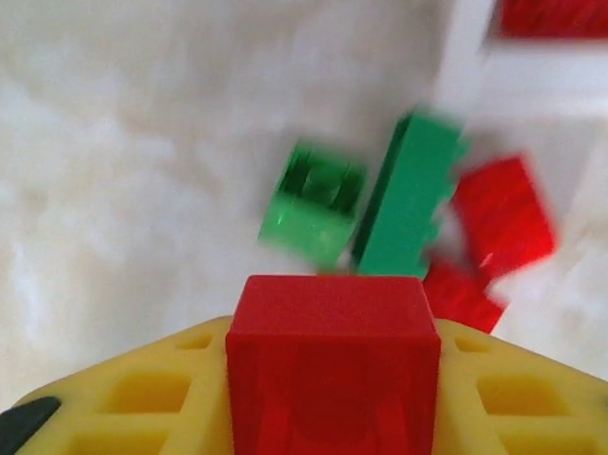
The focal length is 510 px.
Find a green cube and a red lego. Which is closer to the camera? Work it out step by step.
Green cube: pixel (313, 215), depth ≈ 18.1 cm
Red lego: pixel (332, 357), depth ≈ 7.5 cm
Depths: 7.5 < 18.1
Answer: red lego
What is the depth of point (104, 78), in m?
0.208
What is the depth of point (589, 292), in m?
0.216
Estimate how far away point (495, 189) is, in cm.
19.4
